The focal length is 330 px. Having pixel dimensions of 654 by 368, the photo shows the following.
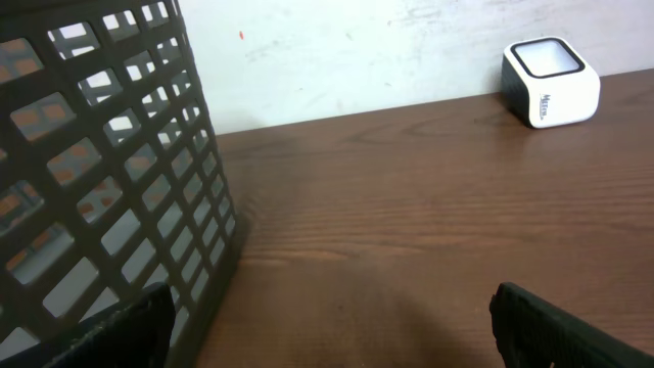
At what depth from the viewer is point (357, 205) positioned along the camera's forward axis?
1.277 feet

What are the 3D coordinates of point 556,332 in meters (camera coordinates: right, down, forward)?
(0.047, 0.031, 0.068)

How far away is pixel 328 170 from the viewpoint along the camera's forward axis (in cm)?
46.9

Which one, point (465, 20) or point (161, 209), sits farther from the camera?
point (465, 20)

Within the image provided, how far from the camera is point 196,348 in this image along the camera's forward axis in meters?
0.265

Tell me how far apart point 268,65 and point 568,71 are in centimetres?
44.8

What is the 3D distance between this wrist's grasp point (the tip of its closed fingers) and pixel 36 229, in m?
0.128

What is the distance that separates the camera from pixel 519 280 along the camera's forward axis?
270 millimetres

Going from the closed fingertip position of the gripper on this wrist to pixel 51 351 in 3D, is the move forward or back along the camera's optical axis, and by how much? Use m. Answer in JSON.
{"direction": "back", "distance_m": 0.036}

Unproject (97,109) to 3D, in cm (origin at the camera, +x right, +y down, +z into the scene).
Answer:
(-11.9, -3.8, 16.8)

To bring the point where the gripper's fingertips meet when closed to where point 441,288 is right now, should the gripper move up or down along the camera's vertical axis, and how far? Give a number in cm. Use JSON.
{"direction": "down", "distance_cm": 5.4}

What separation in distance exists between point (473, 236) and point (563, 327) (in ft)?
0.873

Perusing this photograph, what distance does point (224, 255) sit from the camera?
1.009ft

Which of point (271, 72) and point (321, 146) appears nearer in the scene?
point (321, 146)

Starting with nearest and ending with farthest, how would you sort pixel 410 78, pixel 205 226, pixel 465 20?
pixel 205 226 → pixel 465 20 → pixel 410 78

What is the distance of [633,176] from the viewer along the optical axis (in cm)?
34.1

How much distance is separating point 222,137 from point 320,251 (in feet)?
1.296

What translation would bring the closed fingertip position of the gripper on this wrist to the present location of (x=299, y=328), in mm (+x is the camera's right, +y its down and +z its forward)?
(-24, 85, 178)

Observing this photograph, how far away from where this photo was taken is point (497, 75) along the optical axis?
0.559m

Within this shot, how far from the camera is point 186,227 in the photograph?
0.808 ft

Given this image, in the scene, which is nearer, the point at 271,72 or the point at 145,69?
the point at 145,69

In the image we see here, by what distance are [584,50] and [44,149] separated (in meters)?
0.687

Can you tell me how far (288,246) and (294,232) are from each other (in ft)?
0.072

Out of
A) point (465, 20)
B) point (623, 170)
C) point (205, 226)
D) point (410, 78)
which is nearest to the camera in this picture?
point (205, 226)

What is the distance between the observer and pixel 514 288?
8.6 centimetres

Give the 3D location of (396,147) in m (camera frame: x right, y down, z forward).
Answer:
(0.097, -0.053, 0.481)

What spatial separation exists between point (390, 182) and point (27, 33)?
1.145 feet
